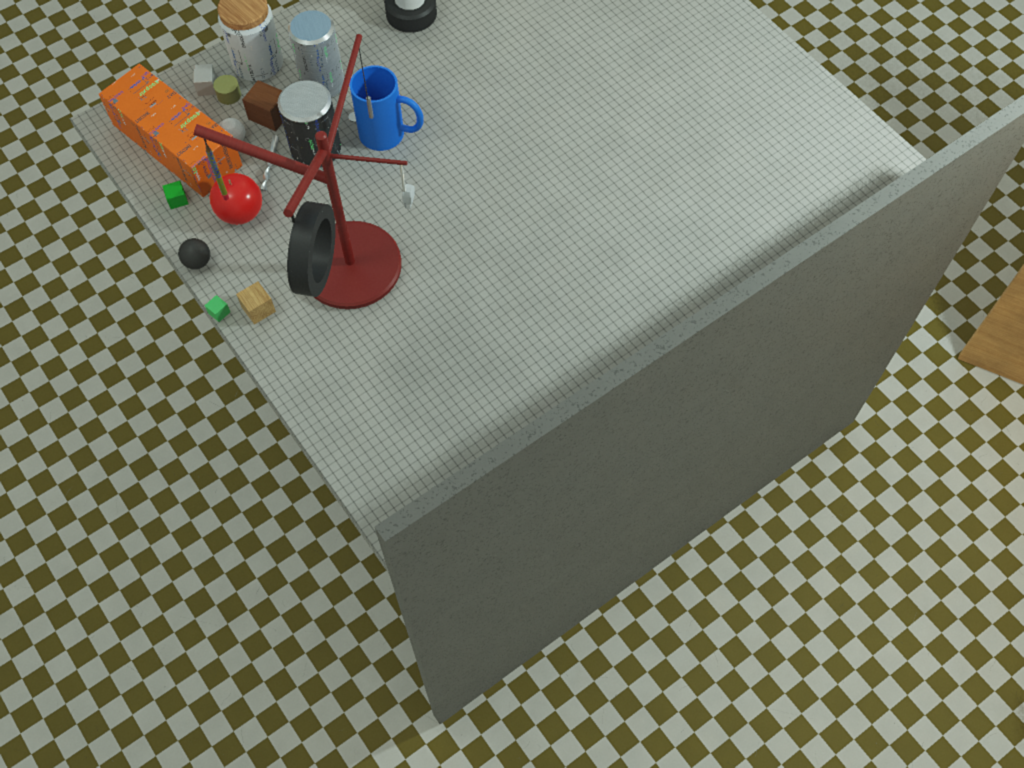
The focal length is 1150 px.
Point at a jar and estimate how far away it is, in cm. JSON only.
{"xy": [250, 38], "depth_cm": 166.6}
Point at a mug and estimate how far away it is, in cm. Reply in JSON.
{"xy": [384, 110], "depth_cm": 161.5}
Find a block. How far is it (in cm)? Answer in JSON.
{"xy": [204, 79], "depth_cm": 171.2}
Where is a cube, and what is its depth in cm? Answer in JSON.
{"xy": [217, 308], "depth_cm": 154.2}
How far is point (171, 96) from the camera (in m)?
1.648
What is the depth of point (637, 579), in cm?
213.9
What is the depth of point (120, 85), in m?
1.658
